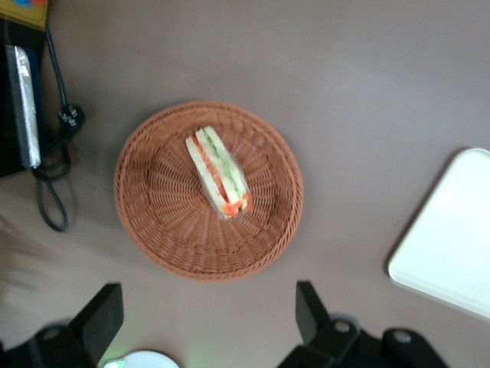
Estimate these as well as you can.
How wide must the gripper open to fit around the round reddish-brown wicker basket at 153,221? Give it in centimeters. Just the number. 29.1
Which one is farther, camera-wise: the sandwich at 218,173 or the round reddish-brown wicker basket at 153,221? round reddish-brown wicker basket
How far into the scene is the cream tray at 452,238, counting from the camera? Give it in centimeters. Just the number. 51.9
